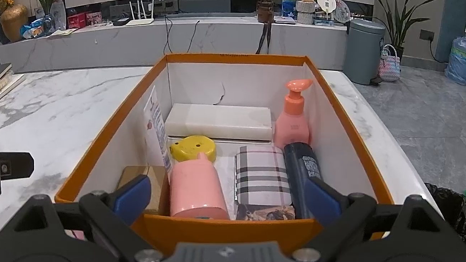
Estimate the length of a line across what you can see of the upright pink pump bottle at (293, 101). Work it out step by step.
Physical span ≈ 7.3 cm
Edge pixels: (292, 142), (294, 80)
Span in pixels = √((294 - 292)² + (142 - 80)²) = 62 px
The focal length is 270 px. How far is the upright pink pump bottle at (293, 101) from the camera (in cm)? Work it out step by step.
Depth = focal length · physical span / span in pixels = 270 · 7.3 / 62 = 31.8 cm
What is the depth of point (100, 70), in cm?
65.6
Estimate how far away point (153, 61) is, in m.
1.820
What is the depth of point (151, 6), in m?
1.825
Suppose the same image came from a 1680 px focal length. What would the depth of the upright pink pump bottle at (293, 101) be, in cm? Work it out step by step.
Depth = focal length · physical span / span in pixels = 1680 · 7.3 / 62 = 197.8 cm
